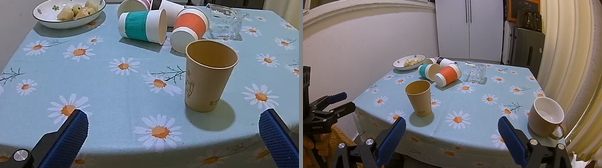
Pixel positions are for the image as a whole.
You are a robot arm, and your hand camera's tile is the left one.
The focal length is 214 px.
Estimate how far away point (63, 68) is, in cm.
34.7
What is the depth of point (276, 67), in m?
0.425
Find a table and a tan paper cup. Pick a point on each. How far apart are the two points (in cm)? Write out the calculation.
Table: pixel (111, 98), depth ≈ 30.7 cm
Tan paper cup: pixel (209, 75), depth ≈ 25.8 cm
Difference across the image ≈ 14.4 cm
Depth difference = 30.7 − 25.8 = 4.9 cm
Straight-line distance = √(difference across the image² + depth difference²) = √(14.4² + 4.9²) = 15.2 cm
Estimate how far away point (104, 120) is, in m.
0.268
